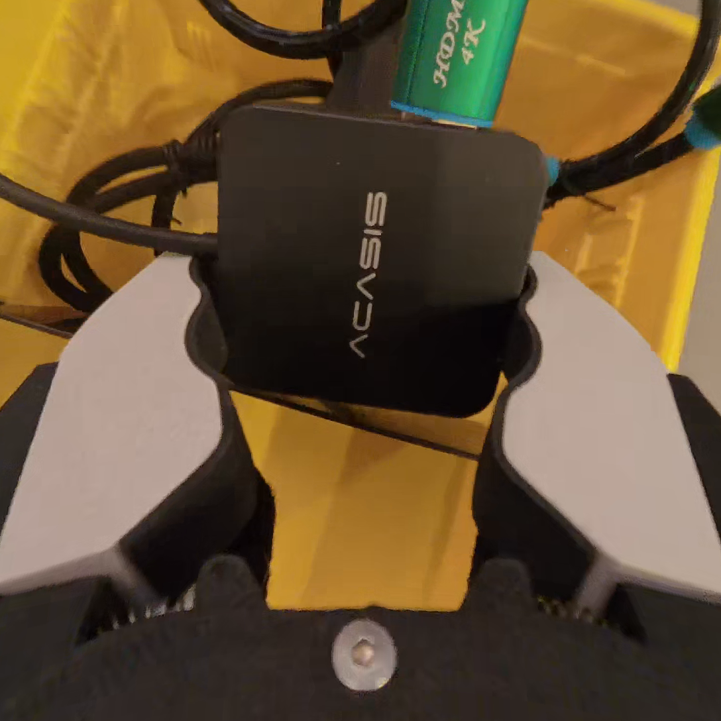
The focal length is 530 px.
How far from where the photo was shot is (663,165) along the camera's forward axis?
0.165 metres

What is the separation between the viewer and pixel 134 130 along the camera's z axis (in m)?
0.217

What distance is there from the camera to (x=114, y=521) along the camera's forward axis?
0.067 metres

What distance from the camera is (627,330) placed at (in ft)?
0.317

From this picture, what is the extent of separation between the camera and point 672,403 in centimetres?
8.3

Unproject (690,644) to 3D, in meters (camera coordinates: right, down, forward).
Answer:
(0.033, 0.028, 0.059)

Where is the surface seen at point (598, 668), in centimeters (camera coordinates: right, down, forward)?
(2.2, 2.7, 5.3)

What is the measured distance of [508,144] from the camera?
0.291ft

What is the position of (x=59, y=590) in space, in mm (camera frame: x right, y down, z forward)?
(-33, 24, 62)

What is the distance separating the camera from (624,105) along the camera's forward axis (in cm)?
18.4

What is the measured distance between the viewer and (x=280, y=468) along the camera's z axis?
243 mm

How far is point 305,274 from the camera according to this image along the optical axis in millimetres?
104
